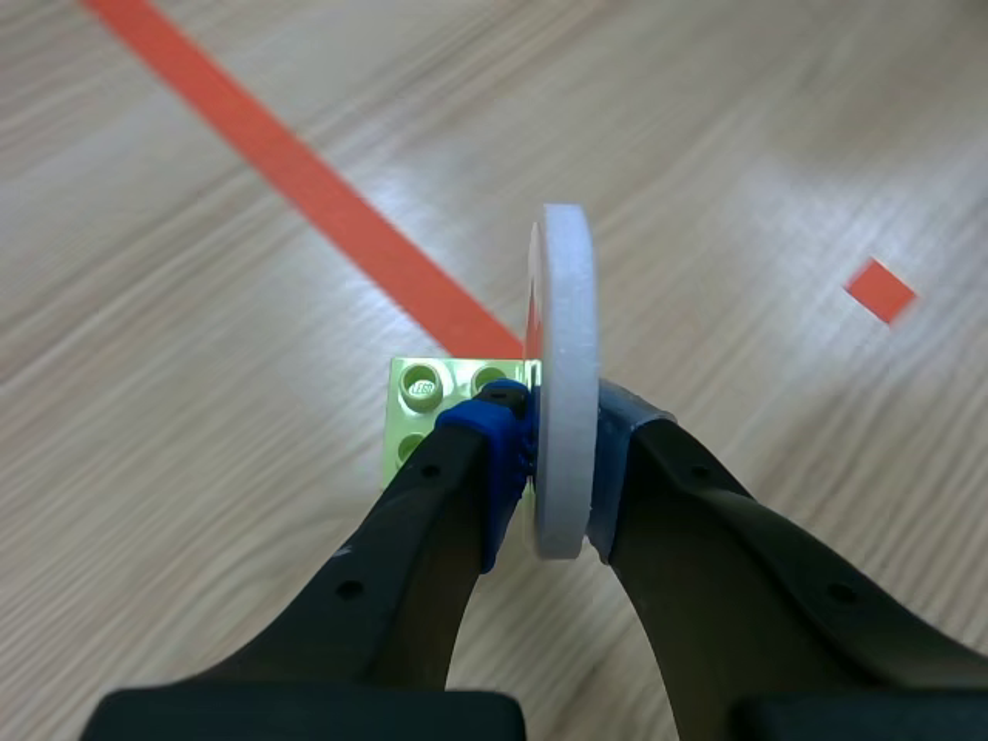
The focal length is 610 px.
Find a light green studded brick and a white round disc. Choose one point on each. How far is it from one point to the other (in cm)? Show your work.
Light green studded brick: at (426, 386), depth ≈ 17.8 cm
White round disc: at (561, 335), depth ≈ 11.1 cm
Gap in the image plane ≈ 3.4 cm
Depth gap = 17.8 - 11.1 = 6.7 cm
Straight-line distance = √(gap in the image plane² + depth gap²) = √(3.4² + 6.7²) = 7.5 cm
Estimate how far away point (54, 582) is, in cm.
17.1
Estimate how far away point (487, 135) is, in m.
0.23
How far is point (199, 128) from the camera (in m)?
0.23
